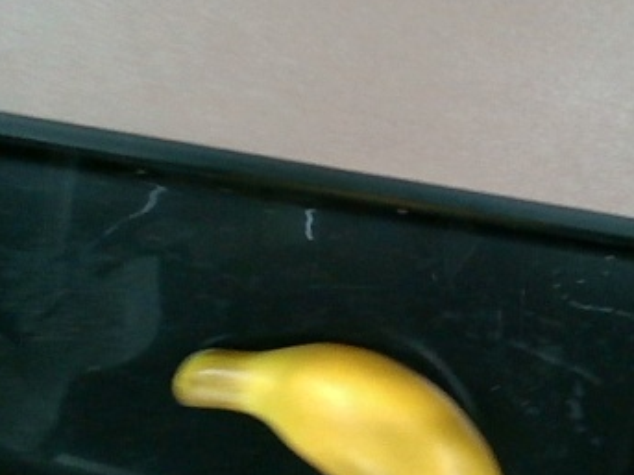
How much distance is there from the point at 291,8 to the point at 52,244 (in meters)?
0.10

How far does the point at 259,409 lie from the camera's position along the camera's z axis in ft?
0.68

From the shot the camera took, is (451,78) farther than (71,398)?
No

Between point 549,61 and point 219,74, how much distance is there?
0.328ft

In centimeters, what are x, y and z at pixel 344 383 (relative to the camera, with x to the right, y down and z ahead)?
(0.8, 4.1, 19.9)

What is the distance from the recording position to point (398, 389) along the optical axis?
0.660 ft

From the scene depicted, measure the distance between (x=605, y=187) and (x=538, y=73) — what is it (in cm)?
4.1

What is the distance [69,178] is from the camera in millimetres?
230

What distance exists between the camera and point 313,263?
224 mm

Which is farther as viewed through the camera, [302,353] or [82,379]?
[82,379]

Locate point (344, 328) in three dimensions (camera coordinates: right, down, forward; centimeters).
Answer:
(0.9, 2.8, 22.5)

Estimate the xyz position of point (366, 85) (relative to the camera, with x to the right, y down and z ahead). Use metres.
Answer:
(0.016, -0.046, 0.218)

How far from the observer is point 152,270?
23.0 cm

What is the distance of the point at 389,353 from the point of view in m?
0.22

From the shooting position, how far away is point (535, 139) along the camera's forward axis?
0.21m

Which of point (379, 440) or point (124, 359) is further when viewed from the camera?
point (124, 359)

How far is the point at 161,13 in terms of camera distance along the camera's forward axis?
0.22 metres

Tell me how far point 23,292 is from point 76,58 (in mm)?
75

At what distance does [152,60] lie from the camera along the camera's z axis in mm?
225

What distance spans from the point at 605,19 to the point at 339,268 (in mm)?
110

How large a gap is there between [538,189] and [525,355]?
5.2 cm
